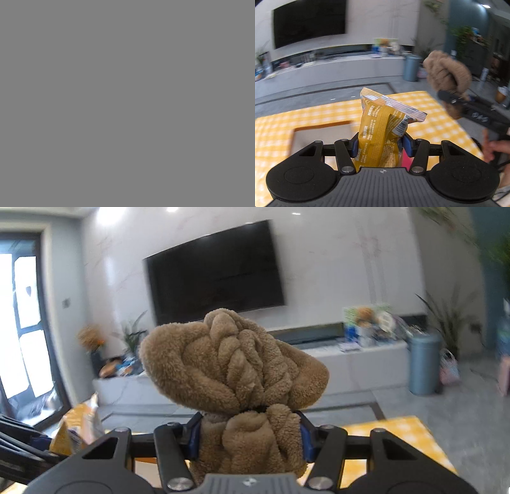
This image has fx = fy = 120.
[request] Which is closest to the camera between the point at (464, 44) and the yellow checked cloth at (302, 114)? Answer in a sentence.
[reply] That's the yellow checked cloth at (302, 114).
[request] Which is closest to the camera between the point at (431, 102) and the point at (308, 141)? Answer in a sentence.
[reply] That's the point at (308, 141).
[request] Which is closest to the camera between the point at (351, 54) and the point at (348, 96)? Answer in a sentence.
[reply] That's the point at (348, 96).
[request] Which is closest to the camera between the point at (476, 131) and the point at (364, 36)? Answer in a sentence.
[reply] That's the point at (476, 131).
